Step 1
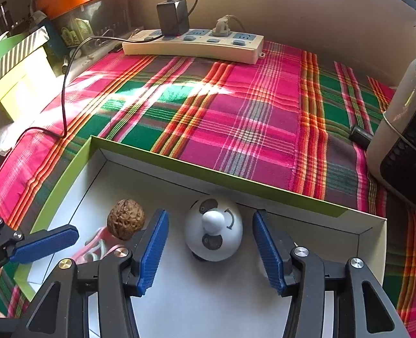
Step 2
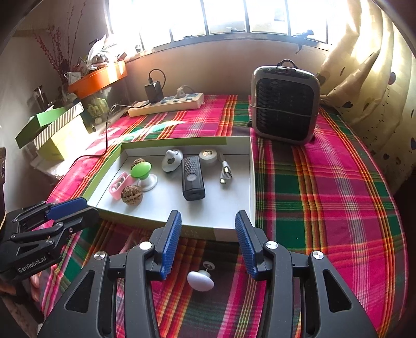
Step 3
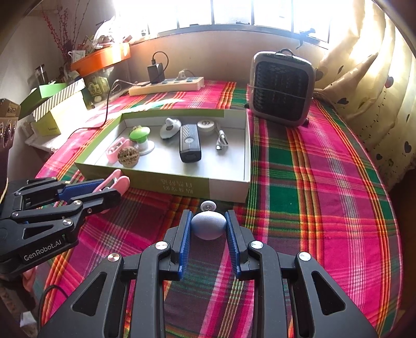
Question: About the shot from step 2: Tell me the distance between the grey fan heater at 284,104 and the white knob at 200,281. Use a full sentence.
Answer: The distance separating the grey fan heater at 284,104 and the white knob at 200,281 is roughly 10.1 in.

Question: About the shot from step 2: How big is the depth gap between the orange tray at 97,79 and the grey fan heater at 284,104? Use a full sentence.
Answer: From the viewpoint, the orange tray at 97,79 is farther than the grey fan heater at 284,104 by approximately 7.3 in.

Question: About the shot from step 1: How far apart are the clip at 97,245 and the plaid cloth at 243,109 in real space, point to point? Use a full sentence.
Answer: distance from the clip at 97,245 to the plaid cloth at 243,109 is roughly 7.3 in

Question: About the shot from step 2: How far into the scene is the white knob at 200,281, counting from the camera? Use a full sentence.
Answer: Along the camera's viewing axis, the white knob at 200,281 is 4.6 in out.

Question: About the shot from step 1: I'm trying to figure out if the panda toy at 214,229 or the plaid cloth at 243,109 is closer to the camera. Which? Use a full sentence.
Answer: Looking at the panda toy at 214,229 and the plaid cloth at 243,109, what sits nearer the lens is the panda toy.

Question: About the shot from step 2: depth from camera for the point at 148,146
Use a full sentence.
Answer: From the lens, the point at 148,146 is about 10.7 in away.

